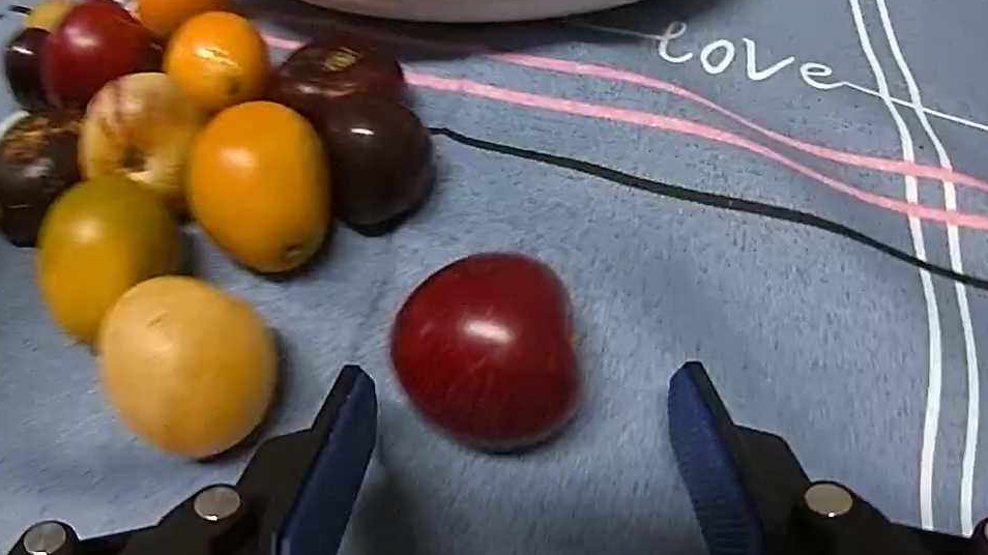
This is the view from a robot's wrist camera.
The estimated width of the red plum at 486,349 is 3.5 centimetres.
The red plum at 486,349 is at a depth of 11.1 centimetres.
